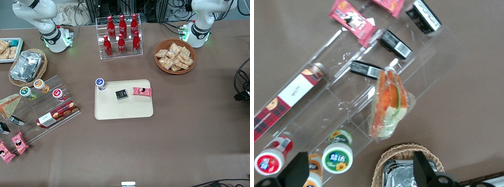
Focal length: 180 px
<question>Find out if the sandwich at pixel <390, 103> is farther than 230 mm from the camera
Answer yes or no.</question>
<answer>Yes.</answer>
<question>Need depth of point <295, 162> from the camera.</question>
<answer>119 mm.</answer>
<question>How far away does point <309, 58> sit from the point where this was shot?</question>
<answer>496 mm.</answer>
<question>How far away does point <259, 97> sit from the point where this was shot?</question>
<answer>501 mm.</answer>
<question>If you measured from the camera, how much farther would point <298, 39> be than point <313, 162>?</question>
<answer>113 mm.</answer>
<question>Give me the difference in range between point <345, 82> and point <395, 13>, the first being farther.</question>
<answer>76 mm.</answer>
